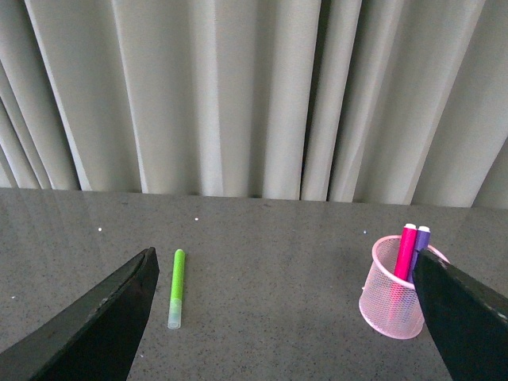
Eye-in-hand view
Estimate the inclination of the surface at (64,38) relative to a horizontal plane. 86 deg.
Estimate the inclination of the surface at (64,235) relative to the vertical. 90 deg.
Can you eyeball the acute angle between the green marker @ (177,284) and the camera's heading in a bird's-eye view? 9 deg.
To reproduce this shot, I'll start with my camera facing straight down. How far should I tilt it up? 60 deg.
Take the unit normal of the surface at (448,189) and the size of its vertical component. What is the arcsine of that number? 4 deg.
